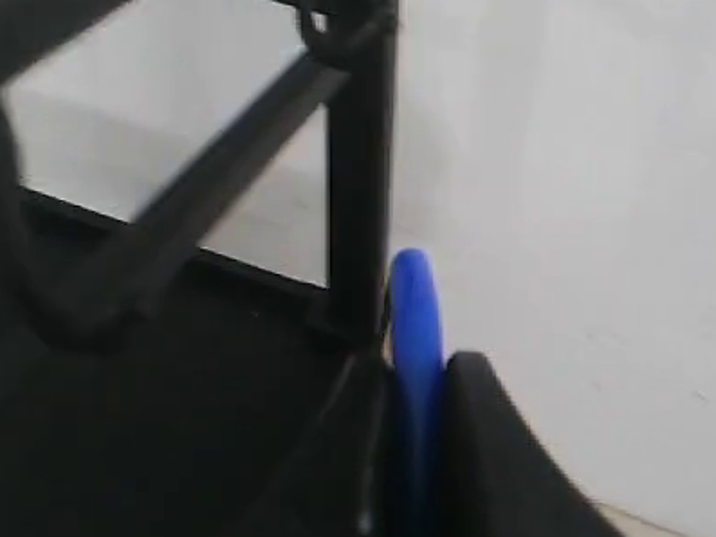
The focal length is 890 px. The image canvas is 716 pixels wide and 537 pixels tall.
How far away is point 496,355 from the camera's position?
46.9 cm

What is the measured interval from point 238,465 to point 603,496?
26.8 cm

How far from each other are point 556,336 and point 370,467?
1.200 ft

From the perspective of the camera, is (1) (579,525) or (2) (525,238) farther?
(2) (525,238)

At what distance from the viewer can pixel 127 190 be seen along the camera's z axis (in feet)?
1.648

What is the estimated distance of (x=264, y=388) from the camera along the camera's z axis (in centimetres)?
33.8

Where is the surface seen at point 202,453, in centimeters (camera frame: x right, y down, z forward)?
(-5.3, 6.3, 31.8)

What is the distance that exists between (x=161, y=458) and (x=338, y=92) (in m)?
0.141

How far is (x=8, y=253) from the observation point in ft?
0.413

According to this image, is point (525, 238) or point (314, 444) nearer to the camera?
point (314, 444)

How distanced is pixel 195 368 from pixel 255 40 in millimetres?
150

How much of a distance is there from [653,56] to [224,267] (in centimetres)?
19.5

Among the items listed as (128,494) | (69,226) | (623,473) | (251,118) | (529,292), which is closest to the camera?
(251,118)

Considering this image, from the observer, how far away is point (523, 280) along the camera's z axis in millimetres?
426

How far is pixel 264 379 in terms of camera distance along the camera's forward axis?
34.1cm

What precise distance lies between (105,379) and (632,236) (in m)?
0.223

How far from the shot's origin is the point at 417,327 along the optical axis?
115mm

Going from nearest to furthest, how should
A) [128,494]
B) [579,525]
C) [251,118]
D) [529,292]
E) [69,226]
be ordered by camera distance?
[579,525], [251,118], [128,494], [69,226], [529,292]

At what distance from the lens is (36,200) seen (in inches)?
16.00

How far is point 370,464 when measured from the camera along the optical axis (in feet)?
0.294

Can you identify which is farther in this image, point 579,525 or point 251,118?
point 251,118

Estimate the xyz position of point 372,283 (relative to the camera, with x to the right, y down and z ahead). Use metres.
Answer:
(0.005, 0.005, 0.324)

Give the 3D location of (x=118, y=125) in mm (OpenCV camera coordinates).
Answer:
(-125, -76, 472)
